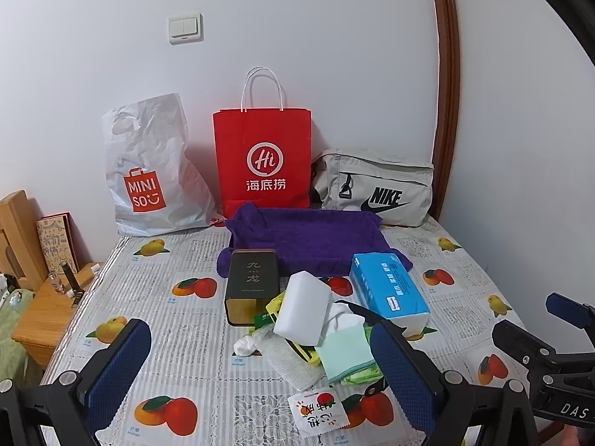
Pushed sideways the short way to the frame's border, which border does the grey Nike pouch hit, left or right? right
Advising a photographer using on-camera flash on two matching objects: which risks being underexposed, the grey Nike pouch or the white sponge block seen at (302, 315)? the grey Nike pouch
For someone behind the camera facing the same way, is the grey Nike pouch on their left-hand side? no
If a function returns true when its first argument is nearer the camera, does `check(the blue tissue pack, the grey Nike pouch)` return true? yes
